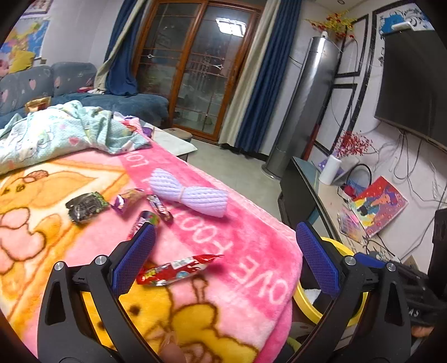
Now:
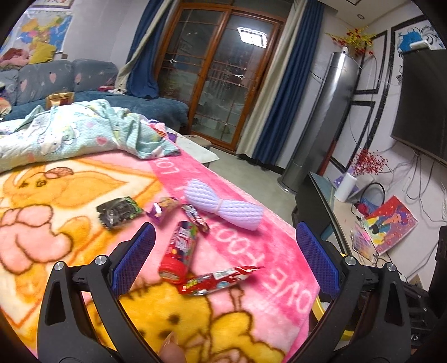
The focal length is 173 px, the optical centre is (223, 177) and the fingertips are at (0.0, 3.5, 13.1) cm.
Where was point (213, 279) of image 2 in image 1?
[172, 269]
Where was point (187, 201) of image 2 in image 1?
[152, 191]
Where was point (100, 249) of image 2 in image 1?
[69, 244]
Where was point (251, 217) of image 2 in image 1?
[214, 203]
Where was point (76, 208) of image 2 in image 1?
[49, 207]
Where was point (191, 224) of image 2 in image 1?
[152, 214]
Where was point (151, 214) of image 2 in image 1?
[115, 207]
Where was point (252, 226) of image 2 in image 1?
[217, 212]
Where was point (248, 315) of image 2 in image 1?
[212, 307]
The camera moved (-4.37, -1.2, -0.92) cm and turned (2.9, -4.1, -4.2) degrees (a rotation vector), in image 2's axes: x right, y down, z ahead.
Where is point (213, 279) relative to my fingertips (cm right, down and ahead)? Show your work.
In image 1: (172, 269)
Lens distortion: too large to triangulate
Depth ≈ 18.0 cm
Right of the camera ≈ -1.1 cm
Down from the camera ≈ 12.2 cm
From the fingertips = (right, down, depth) - fingertips = (-1.1, 12.2, 18.0) - (0.0, 3.5, 13.1) = (-1.1, 8.7, 4.9) cm
If I closed now, would that point be between the fingertips? no
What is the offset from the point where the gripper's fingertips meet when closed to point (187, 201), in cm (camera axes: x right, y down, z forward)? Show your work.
In image 1: (152, 191)
Lens distortion: too large to triangulate
Depth ≈ 31.0 cm
Right of the camera = (x - centre x) · depth / focal length = (187 - 223) · 31.0 / 173 = -6.5 cm
Down from the camera = (y - centre y) · depth / focal length = (201 - 177) · 31.0 / 173 = 4.3 cm
From the fingertips = (right, down, depth) - fingertips = (-6.5, 4.3, 31.0) - (0.0, 3.5, 13.1) = (-6.5, 0.8, 17.9) cm
If I closed now, would that point be between the fingertips? no
